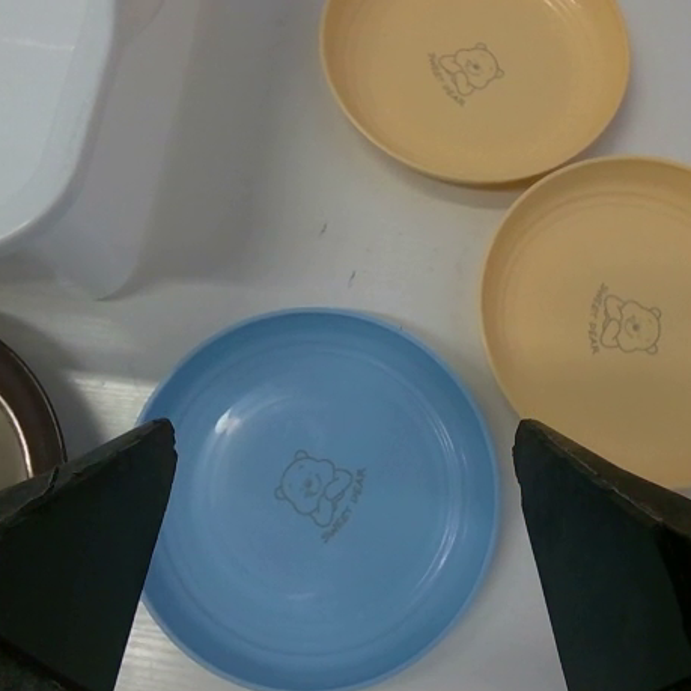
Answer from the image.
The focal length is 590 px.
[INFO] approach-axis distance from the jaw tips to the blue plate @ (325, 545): 4.8 centimetres
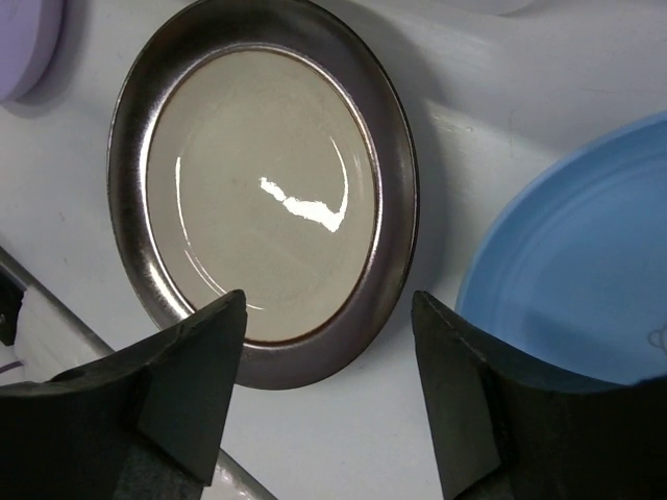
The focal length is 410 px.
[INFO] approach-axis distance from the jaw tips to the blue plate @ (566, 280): 2.6 centimetres
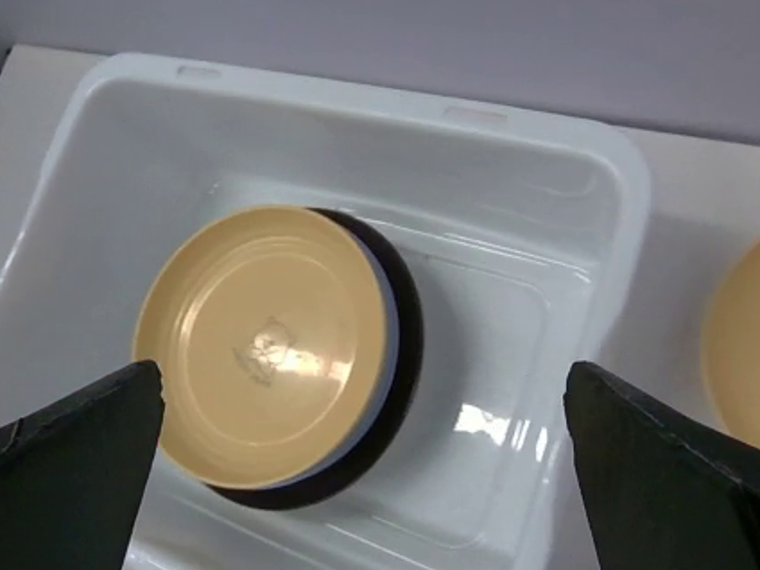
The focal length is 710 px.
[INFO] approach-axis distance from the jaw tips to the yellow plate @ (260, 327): 22.2 centimetres
